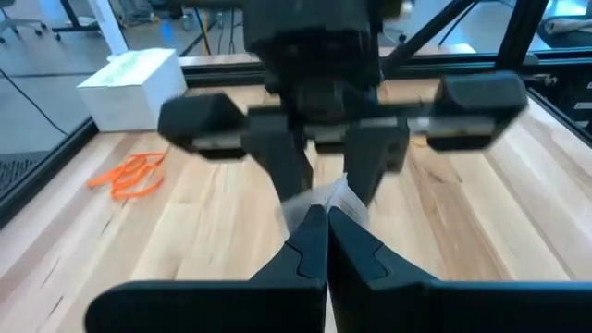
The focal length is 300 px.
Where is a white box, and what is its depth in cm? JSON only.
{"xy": [126, 92], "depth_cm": 43.9}
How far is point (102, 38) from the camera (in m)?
3.414
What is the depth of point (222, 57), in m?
0.691
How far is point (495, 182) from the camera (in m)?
0.350
